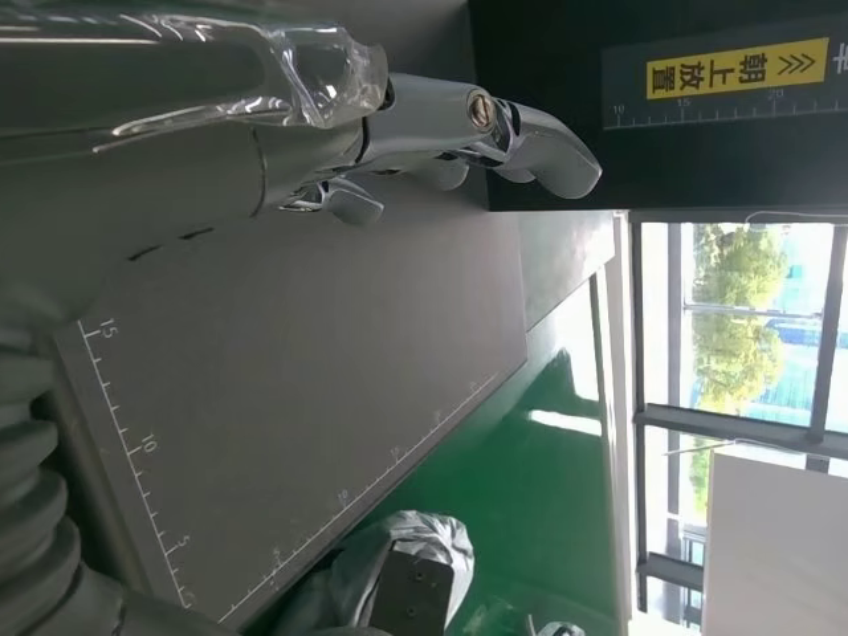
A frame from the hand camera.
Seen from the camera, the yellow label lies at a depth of 26.2 cm.
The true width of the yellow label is 1.9 cm.
